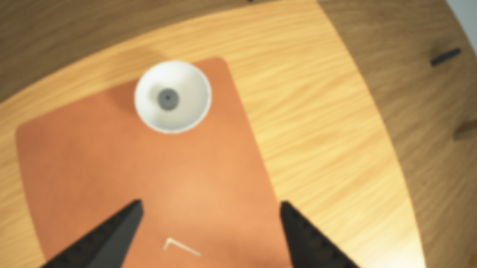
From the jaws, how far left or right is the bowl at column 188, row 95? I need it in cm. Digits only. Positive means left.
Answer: +6.2
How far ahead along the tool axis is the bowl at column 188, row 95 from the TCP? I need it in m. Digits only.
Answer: 0.315
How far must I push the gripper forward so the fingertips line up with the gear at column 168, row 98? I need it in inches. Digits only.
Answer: 12.0
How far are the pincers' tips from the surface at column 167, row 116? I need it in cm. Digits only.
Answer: 30.9
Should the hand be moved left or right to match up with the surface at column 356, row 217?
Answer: right
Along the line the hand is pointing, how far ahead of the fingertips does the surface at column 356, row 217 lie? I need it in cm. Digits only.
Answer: 26.8
